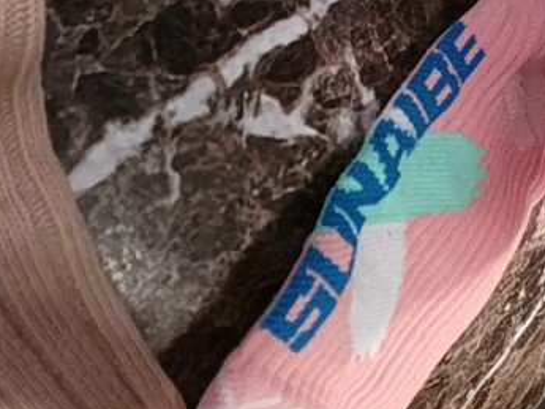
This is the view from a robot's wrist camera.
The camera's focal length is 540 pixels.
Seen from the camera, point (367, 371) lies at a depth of 12.2 cm.
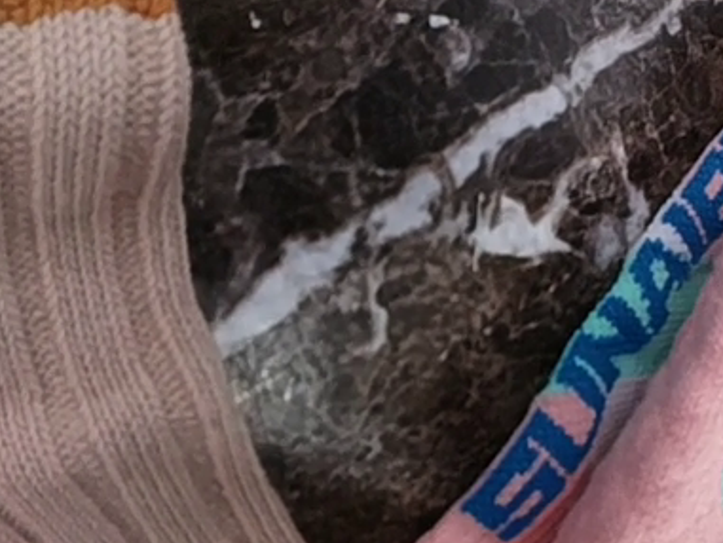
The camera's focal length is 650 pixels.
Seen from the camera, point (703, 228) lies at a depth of 10.6 cm.
